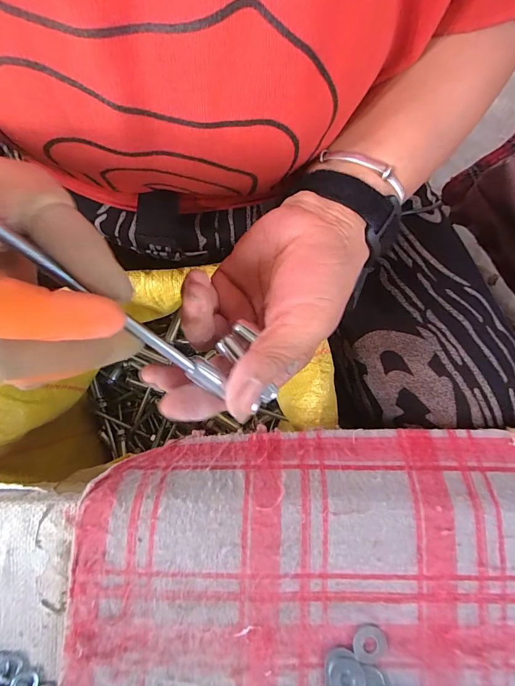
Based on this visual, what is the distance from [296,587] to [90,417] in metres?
0.341

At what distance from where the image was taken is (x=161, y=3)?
147mm

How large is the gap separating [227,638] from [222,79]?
286 millimetres

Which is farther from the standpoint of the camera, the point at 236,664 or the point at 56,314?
the point at 236,664

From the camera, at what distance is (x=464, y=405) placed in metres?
0.260

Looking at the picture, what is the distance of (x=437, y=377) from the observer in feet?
0.878

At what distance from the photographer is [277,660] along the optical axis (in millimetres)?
196

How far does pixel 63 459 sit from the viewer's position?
37.1 centimetres

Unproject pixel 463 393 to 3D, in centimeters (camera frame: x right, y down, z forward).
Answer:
(15.0, 3.6, 26.1)

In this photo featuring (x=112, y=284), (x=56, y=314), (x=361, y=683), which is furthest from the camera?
(x=361, y=683)

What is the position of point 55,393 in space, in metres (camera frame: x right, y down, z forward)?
(-0.190, 0.047, 0.337)

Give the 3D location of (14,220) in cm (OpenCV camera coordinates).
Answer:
(-9.9, -5.0, 14.6)

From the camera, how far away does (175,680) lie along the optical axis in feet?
0.639

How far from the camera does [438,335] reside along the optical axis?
271mm

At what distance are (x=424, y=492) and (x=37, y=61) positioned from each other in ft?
0.971

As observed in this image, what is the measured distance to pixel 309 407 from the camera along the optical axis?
0.922 feet

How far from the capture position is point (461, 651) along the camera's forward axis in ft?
0.642

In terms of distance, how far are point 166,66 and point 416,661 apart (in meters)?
0.327

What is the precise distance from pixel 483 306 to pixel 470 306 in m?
0.011

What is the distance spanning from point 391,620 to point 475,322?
0.673ft

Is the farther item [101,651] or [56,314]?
[101,651]

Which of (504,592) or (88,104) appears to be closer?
(88,104)

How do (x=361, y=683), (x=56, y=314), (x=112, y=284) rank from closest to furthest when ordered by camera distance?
(x=56, y=314), (x=112, y=284), (x=361, y=683)
